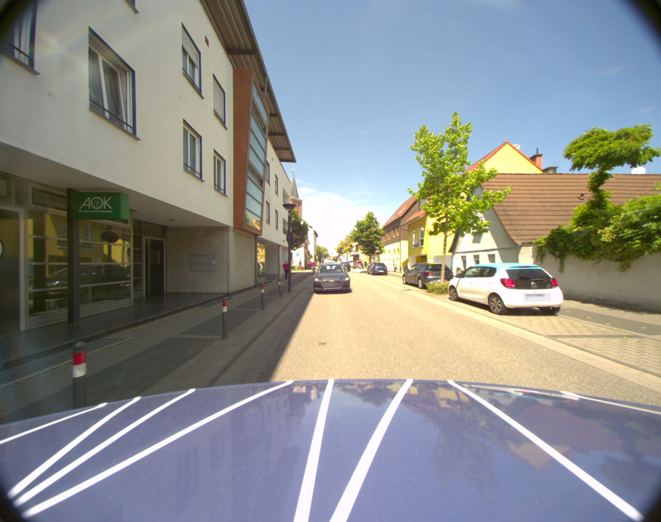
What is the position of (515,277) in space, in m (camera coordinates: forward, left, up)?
(6.44, -5.09, -0.37)

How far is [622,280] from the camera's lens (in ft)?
23.5

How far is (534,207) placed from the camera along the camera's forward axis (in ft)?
41.0

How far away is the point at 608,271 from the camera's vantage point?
7550 mm

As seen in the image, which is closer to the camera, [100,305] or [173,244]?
[100,305]

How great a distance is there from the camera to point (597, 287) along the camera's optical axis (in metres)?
7.88

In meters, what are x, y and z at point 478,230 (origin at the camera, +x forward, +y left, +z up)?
(10.43, -6.57, 1.49)

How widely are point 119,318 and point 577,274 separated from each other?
1478 centimetres

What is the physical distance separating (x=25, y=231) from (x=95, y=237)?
251 centimetres

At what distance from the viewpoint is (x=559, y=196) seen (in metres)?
13.0

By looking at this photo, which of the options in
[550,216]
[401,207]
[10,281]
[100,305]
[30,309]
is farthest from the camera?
[401,207]

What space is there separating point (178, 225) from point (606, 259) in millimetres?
14499

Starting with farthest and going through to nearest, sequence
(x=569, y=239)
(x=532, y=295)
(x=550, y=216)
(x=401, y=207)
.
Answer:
(x=401, y=207)
(x=550, y=216)
(x=569, y=239)
(x=532, y=295)

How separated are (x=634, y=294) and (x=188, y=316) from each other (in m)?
13.2

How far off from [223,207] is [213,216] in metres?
0.86

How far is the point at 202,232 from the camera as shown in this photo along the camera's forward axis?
9.73 m

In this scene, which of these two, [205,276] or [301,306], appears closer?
[301,306]

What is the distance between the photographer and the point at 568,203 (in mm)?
12790

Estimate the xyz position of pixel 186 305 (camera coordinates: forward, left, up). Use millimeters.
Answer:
(7995, 5006, -1434)

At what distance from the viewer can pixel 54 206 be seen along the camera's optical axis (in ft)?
18.9

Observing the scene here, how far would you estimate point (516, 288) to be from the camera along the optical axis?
627 centimetres

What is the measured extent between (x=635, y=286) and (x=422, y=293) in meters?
6.59

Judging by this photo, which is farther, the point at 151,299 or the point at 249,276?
the point at 249,276
